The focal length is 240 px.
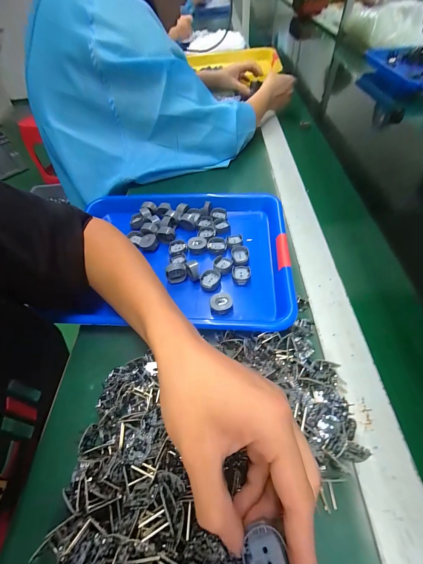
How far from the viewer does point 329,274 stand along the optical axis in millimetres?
332

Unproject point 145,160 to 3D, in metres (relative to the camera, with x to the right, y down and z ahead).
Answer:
(-0.135, -0.250, 0.494)

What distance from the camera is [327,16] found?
1271 mm

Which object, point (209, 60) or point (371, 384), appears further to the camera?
point (209, 60)

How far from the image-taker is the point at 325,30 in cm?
134.0

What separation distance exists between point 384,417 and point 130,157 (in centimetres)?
57.3

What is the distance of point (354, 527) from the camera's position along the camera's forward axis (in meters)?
0.190

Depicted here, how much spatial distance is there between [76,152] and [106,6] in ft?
0.769

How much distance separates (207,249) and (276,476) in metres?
0.285

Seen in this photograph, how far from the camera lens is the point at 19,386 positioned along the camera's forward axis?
0.744 ft

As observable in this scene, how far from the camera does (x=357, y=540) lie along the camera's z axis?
0.186 meters

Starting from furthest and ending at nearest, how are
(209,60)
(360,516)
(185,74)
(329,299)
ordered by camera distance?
(209,60) → (185,74) → (329,299) → (360,516)

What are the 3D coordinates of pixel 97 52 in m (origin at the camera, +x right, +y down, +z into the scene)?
(-0.185, -0.372, 0.390)

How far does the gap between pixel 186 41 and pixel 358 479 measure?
1464 mm

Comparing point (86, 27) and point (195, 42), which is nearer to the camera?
point (86, 27)

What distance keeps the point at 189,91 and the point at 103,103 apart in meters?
0.162

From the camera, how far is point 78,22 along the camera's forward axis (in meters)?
0.398

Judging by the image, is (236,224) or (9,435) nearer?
(9,435)

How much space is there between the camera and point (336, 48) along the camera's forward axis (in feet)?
3.497

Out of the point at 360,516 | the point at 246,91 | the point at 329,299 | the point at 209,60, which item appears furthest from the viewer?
the point at 209,60

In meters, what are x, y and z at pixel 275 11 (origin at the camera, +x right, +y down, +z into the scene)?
(0.517, -2.187, 1.950)

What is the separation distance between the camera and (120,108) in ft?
1.495

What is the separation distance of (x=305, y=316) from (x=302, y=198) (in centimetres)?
23.1
